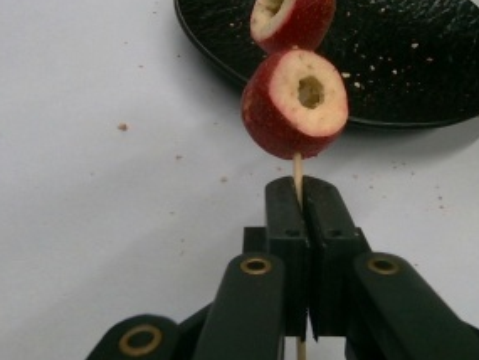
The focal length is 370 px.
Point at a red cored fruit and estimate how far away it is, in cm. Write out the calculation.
Location: (293, 103)
Opposite edges: (242, 104), (347, 104)
Apparent size = 347 - 242 = 105 px
True size ~ 2.6 cm
Distance from the camera = focal length * true size / apparent size = 370 * 2.6 / 105 = 9.2 cm
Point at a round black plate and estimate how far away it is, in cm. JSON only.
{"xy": [415, 47], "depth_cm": 23.5}
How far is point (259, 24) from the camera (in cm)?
11.2
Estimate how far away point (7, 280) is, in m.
0.13
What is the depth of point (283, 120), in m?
0.09
